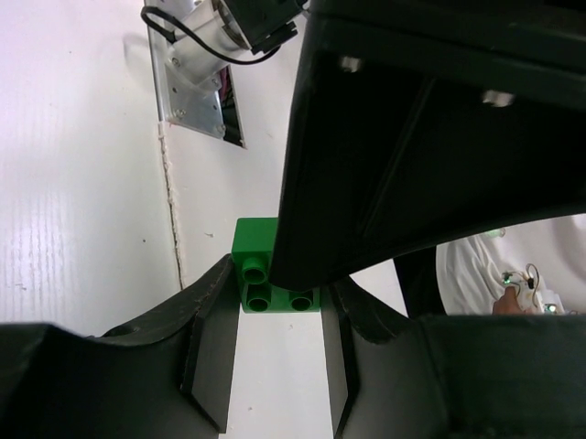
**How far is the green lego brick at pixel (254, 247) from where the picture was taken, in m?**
0.126 m.

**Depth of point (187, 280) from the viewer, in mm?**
337 mm.

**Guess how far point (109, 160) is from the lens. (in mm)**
308 mm.

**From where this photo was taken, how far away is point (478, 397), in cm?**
3.0 cm.

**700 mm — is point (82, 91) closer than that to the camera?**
Yes.

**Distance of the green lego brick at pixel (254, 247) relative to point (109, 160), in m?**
0.242 m.

